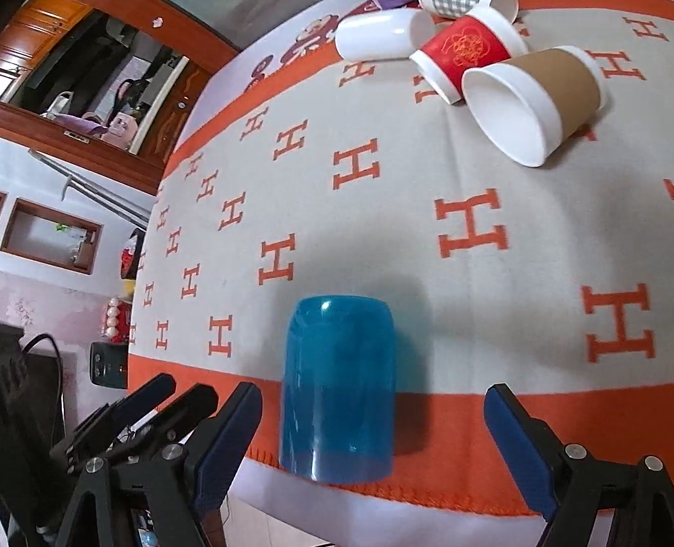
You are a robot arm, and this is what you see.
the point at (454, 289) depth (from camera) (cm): 20
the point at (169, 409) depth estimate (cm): 14
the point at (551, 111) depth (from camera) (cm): 13
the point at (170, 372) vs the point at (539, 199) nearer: point at (539, 199)
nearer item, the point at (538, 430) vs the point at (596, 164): point at (538, 430)
